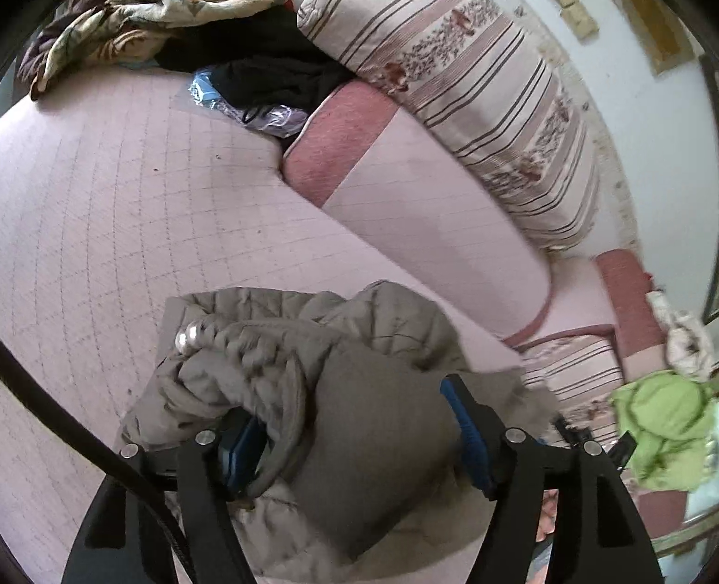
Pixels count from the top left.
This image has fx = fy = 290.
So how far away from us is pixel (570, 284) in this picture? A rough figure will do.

31 inches

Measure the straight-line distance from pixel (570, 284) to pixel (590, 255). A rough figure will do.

8 inches

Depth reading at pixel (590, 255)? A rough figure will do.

33 inches

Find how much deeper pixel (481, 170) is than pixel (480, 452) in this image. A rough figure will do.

17 inches

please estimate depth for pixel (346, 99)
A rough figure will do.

17 inches

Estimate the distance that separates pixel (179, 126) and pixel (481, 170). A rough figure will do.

22 inches

